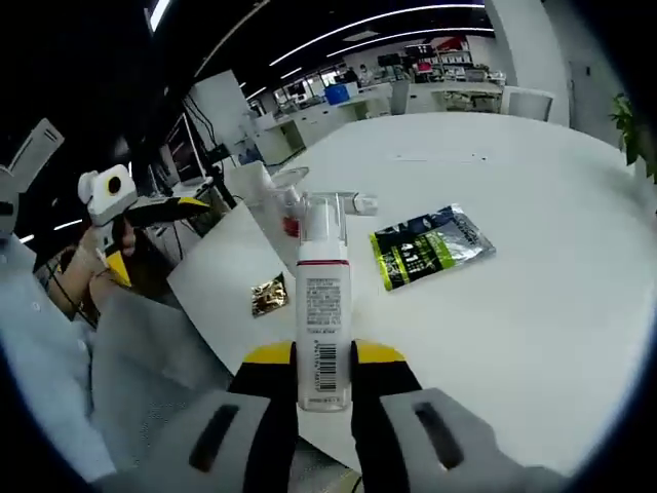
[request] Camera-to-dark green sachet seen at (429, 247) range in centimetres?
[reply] 26.5
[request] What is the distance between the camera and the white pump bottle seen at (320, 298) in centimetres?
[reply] 10.3
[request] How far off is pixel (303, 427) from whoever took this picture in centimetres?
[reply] 15.8
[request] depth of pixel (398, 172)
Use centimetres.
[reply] 45.3
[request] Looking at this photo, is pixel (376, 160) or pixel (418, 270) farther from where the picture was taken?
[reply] pixel (376, 160)
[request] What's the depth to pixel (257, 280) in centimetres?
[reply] 35.5
